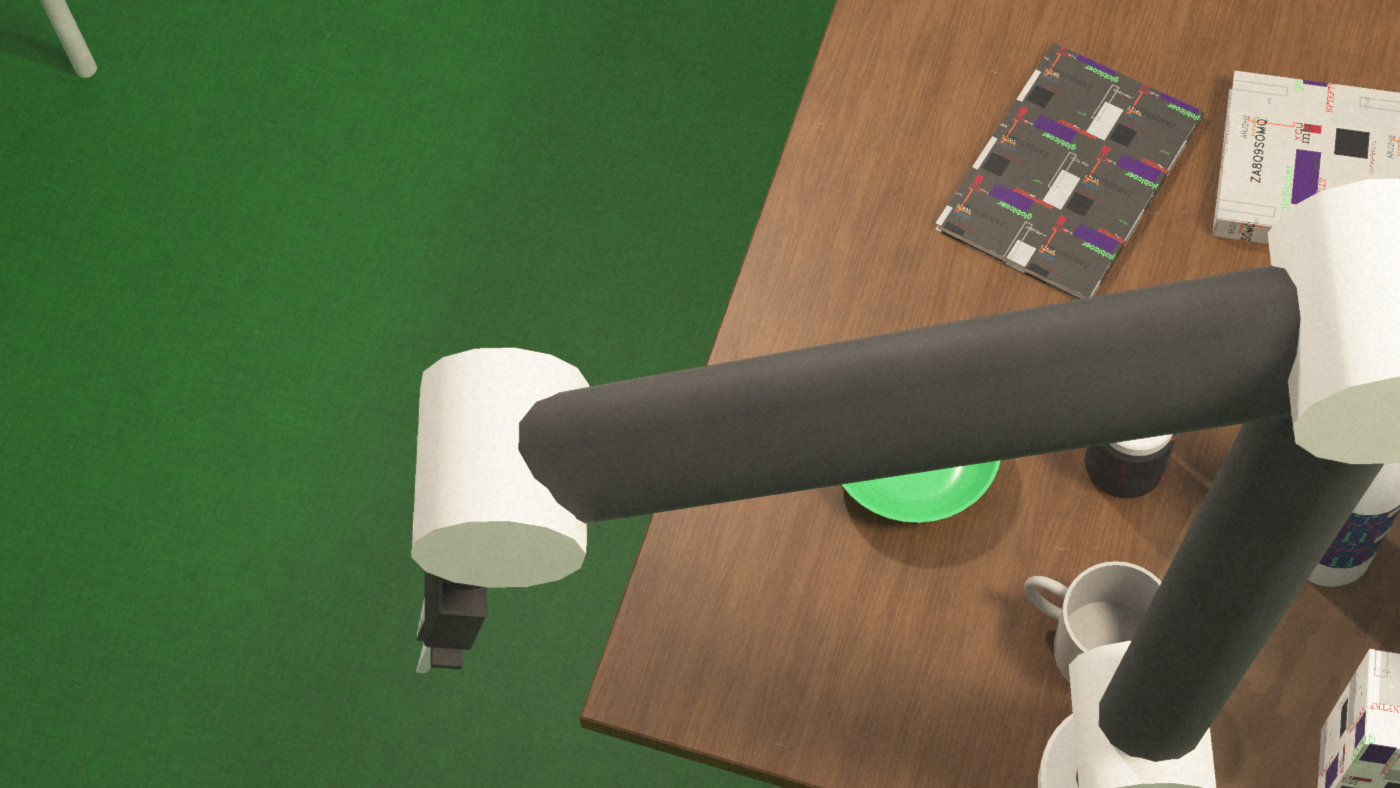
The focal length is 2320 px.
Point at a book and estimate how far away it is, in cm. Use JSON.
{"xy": [1070, 172], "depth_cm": 213.2}
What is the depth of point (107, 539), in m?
2.767
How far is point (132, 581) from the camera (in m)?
2.741
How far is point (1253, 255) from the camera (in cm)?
209.8
